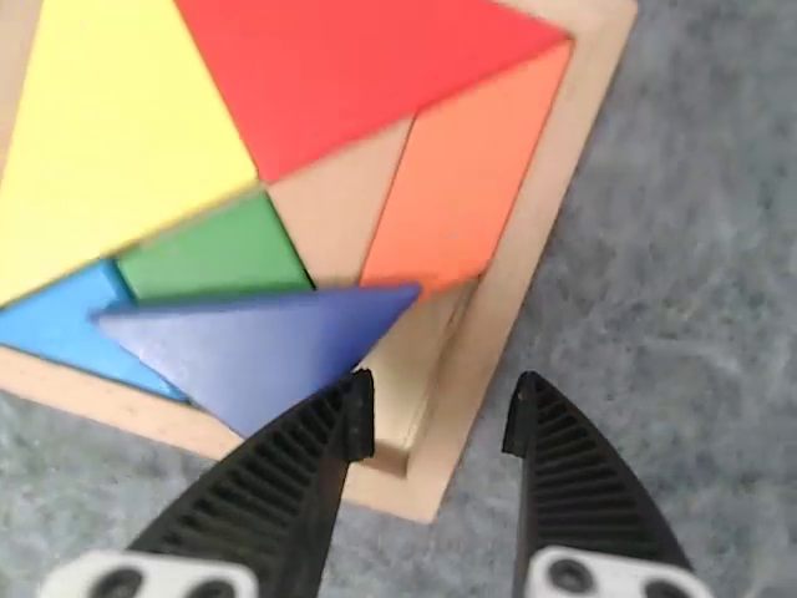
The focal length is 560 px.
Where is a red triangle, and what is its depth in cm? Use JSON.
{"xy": [311, 74], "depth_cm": 11.5}
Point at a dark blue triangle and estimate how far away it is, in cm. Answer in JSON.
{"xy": [247, 358], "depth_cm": 11.9}
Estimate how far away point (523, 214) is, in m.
0.12
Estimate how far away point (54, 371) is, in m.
0.12
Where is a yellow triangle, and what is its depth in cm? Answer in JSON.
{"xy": [126, 142], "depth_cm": 11.6}
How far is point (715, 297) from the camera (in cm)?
13.4
